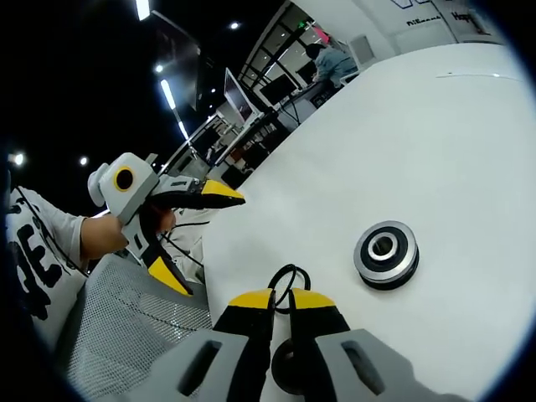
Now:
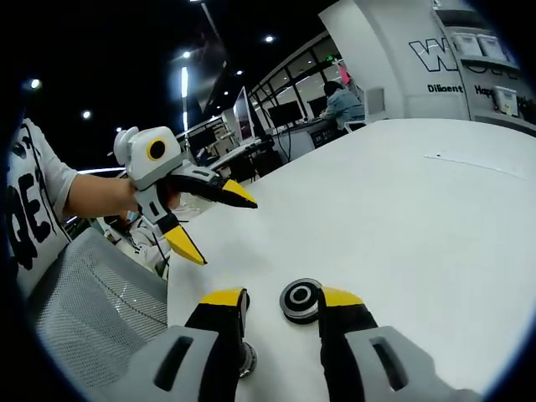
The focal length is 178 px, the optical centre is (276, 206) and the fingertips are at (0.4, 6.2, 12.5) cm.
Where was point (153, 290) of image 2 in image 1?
[192, 300]
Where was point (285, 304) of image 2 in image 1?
[365, 266]
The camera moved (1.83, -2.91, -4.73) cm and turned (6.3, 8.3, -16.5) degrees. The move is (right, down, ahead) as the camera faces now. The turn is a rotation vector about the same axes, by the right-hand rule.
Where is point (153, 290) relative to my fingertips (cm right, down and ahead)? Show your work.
Match in image 1: (192, 300)
Lens distortion: too large to triangulate
Depth ~ 23.7 cm
Right of the camera ~ -22.1 cm
Down from the camera ~ 15.1 cm
Offset = (right, down, depth) - fingertips = (-22.1, 15.1, 23.7) - (0.4, 6.2, 12.5) = (-22.5, 8.9, 11.2) cm
Would the fingertips close on that exact spot? no
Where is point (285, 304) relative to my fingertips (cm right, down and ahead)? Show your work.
Match in image 1: (365, 266)
Lens distortion: too large to triangulate
Depth ~ 14.1 cm
Right of the camera ~ 0.8 cm
Down from the camera ~ 8.7 cm
Offset = (right, down, depth) - fingertips = (0.8, 8.7, 14.1) - (0.4, 6.2, 12.5) = (0.4, 2.5, 1.6) cm
Would the fingertips close on that exact spot? no
